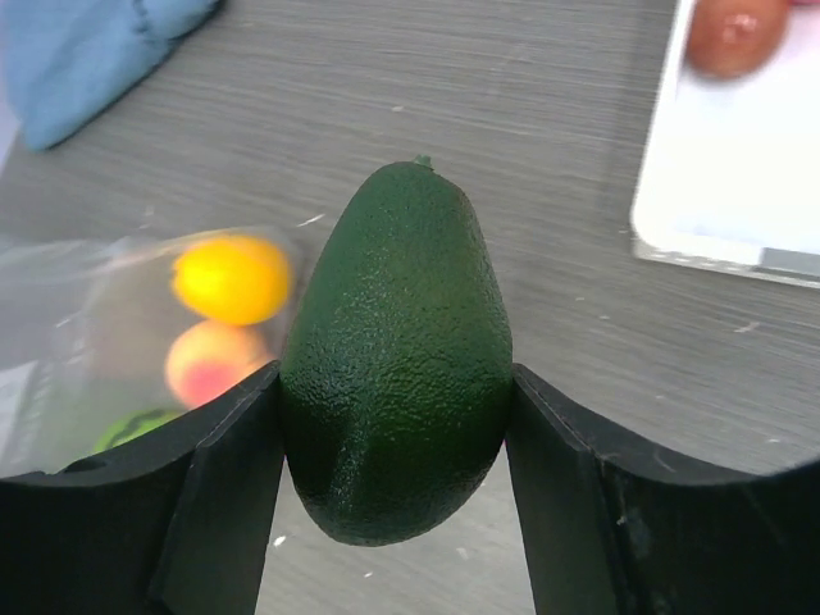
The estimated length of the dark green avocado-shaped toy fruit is 9.6 cm.
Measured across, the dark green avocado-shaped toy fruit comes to 5.7 cm.
